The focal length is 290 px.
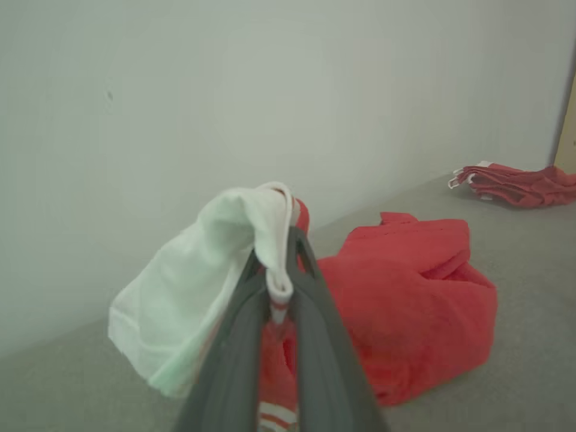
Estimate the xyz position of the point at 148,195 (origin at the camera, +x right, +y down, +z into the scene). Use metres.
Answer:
(-0.230, -0.034, 0.468)

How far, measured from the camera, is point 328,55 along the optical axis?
1.839 feet

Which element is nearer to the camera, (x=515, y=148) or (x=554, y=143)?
(x=515, y=148)

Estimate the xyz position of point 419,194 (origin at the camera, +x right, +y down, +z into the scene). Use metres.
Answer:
(0.238, -0.039, 0.536)

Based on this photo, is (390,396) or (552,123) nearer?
(390,396)

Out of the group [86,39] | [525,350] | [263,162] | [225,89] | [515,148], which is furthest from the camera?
[515,148]

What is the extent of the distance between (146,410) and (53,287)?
349mm

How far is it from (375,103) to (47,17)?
581mm

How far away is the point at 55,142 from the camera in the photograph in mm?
388

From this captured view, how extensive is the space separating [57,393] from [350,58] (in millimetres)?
671

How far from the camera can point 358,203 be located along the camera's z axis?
27.76 inches

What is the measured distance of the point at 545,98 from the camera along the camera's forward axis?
1.00m

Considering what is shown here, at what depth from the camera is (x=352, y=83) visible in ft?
1.98

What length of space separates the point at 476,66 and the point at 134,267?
0.95 m

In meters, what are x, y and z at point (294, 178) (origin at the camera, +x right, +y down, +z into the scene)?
(0.014, -0.077, 0.599)

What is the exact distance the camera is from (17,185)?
1.237 ft

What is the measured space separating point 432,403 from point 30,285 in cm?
54.5

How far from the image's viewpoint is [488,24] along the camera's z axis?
0.75 m

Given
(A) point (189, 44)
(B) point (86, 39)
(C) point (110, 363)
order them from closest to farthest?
1. (C) point (110, 363)
2. (B) point (86, 39)
3. (A) point (189, 44)

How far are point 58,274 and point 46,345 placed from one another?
0.18 meters

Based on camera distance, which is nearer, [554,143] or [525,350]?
[525,350]

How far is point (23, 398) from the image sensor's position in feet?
0.75

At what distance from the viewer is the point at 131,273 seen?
486 mm
